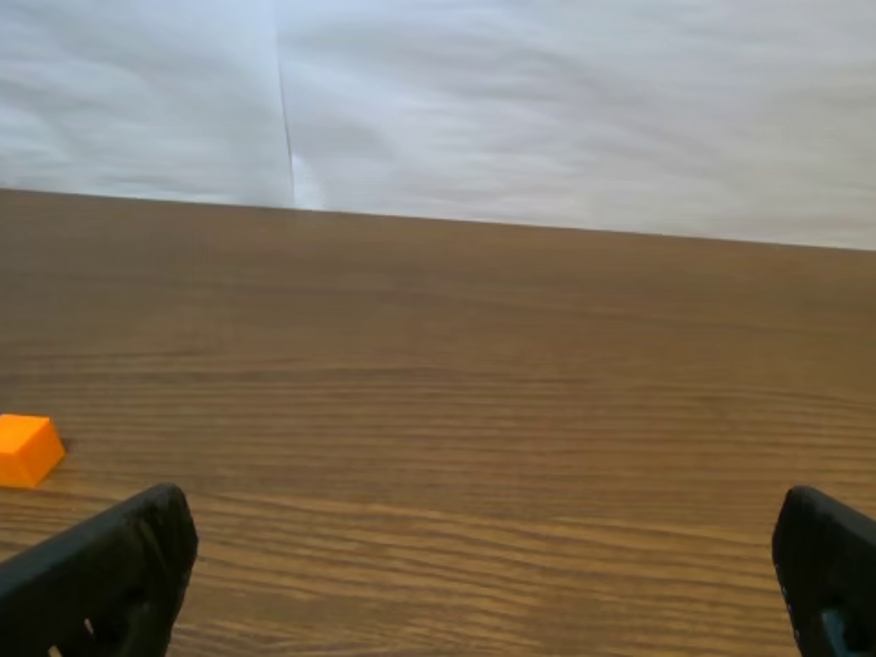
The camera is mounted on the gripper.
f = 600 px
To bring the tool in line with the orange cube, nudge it left.
